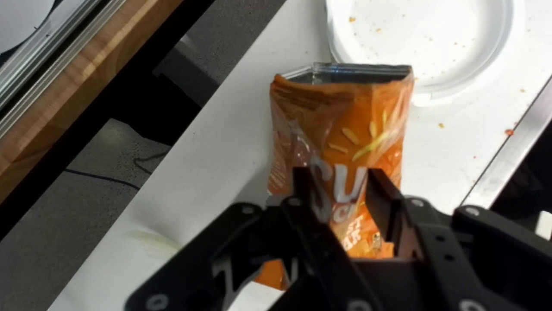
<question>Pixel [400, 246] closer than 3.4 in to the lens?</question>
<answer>No.</answer>
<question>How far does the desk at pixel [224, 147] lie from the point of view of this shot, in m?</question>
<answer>0.247</answer>
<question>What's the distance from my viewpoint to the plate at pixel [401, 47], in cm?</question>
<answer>24.7</answer>
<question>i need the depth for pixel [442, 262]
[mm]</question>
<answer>86</answer>
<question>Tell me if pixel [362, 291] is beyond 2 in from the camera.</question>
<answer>Yes.</answer>
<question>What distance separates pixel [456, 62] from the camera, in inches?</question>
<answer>9.6</answer>
